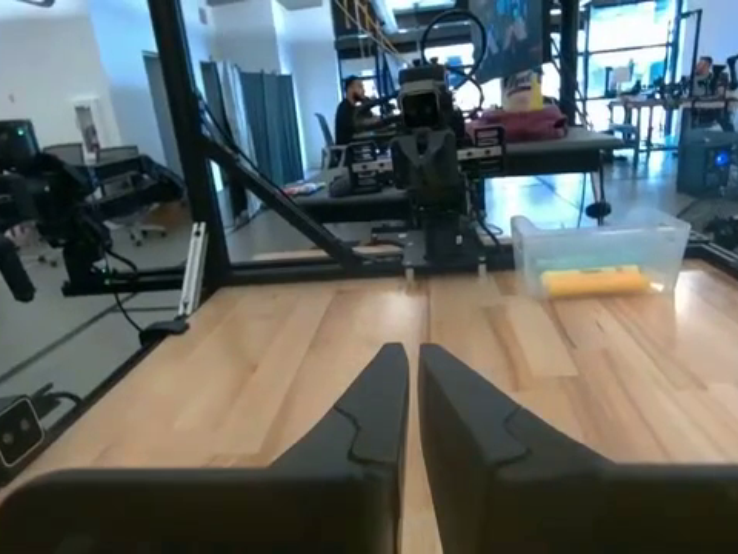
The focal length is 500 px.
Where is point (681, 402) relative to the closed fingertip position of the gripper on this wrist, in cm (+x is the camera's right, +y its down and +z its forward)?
(24.4, 8.3, 29.3)

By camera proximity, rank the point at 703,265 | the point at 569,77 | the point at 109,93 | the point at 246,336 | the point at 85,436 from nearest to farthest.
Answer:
the point at 85,436 < the point at 246,336 < the point at 703,265 < the point at 569,77 < the point at 109,93

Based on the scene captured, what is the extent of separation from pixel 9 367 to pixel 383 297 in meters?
2.540

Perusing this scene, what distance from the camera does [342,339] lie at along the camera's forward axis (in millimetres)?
578

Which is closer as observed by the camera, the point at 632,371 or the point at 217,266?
the point at 632,371

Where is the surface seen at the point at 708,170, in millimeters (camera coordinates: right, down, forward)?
(2570, -810, 3762)

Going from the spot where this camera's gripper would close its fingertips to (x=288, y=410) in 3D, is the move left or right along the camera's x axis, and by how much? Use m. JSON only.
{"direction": "left", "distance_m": 0.083}

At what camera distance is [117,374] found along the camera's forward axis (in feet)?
1.790

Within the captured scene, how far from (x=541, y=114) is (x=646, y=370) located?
2.461 feet

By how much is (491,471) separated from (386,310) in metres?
0.580

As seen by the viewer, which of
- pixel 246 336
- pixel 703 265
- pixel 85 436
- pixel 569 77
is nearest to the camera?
pixel 85 436

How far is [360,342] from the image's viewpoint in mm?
565

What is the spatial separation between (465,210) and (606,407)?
1.271 ft

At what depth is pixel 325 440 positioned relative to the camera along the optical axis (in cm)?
6.4

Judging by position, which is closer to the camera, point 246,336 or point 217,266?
point 246,336

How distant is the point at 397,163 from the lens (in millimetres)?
572

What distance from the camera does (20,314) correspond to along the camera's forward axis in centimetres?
319.0

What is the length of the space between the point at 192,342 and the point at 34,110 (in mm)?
4622

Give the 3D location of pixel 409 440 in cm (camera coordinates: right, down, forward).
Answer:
(3.2, 12.9, 39.1)

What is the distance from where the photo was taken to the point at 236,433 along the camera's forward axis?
0.425 m

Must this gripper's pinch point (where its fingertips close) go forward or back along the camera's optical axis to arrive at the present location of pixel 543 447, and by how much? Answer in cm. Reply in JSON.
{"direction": "back", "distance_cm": 4.6}

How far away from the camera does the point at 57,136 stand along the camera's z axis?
13.938ft

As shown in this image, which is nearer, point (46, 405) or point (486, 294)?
point (46, 405)

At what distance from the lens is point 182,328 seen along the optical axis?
2.098ft

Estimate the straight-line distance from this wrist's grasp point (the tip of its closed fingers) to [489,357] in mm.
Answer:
413

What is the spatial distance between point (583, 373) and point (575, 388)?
0.027m

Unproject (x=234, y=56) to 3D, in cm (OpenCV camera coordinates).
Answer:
(-125.3, -205.6, 463.2)
